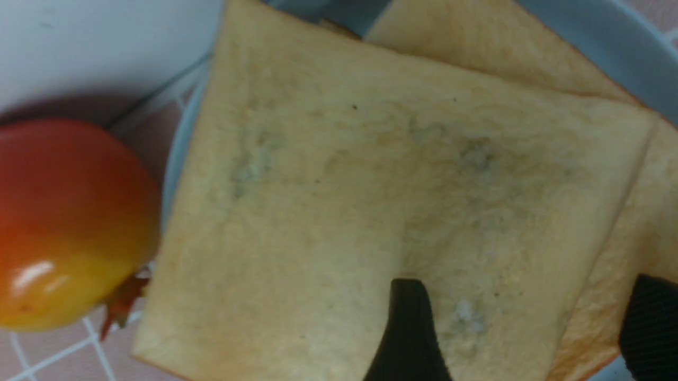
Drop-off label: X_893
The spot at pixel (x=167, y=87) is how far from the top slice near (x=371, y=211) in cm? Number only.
13.9
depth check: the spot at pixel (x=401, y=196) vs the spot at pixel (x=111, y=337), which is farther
spot at pixel (x=111, y=337)
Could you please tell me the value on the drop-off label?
X_893
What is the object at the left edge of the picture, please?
A round red and yellow fruit, possibly a pomegranate.
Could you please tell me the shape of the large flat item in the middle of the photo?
It is roughly square with fairly straight edges.
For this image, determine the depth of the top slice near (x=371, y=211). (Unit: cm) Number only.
12.3
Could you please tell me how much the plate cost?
Sorry, the photo can't tell me that.
